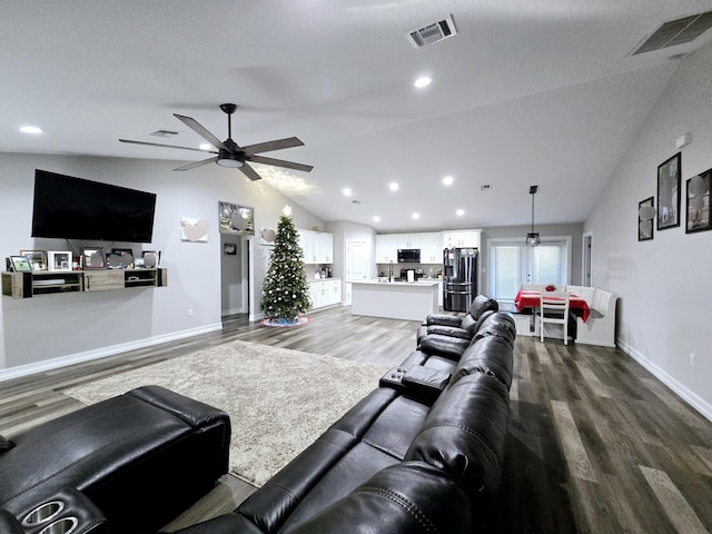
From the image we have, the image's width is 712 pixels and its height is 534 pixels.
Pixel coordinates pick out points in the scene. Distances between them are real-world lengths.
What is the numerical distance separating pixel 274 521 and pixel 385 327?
520 cm

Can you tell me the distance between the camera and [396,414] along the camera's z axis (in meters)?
1.86

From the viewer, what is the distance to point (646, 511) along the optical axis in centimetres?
170

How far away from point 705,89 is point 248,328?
6.95 metres

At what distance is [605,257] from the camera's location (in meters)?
5.73

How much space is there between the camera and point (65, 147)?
3783 millimetres

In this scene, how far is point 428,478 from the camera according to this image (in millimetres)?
713

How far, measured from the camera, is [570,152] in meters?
4.79

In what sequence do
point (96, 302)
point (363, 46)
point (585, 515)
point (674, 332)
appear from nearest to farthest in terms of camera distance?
point (585, 515) < point (363, 46) < point (674, 332) < point (96, 302)

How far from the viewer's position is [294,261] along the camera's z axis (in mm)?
6773

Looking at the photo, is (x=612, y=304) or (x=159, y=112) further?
(x=612, y=304)

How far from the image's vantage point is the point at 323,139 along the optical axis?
4.54m

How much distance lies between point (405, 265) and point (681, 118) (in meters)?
7.15

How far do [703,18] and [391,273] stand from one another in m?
8.10

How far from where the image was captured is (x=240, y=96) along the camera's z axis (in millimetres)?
2904

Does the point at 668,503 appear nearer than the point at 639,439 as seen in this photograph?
Yes

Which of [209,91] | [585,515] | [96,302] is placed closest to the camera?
[585,515]

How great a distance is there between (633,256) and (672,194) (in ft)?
4.30

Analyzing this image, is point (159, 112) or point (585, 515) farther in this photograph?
point (159, 112)

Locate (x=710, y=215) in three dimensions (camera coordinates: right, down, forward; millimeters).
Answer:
(3125, -456, 2693)

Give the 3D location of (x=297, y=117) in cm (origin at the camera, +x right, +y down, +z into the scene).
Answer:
(-68, -175, 357)

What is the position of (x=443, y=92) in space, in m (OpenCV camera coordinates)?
(0.90, -1.80, 3.15)

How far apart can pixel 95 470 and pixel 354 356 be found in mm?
3205
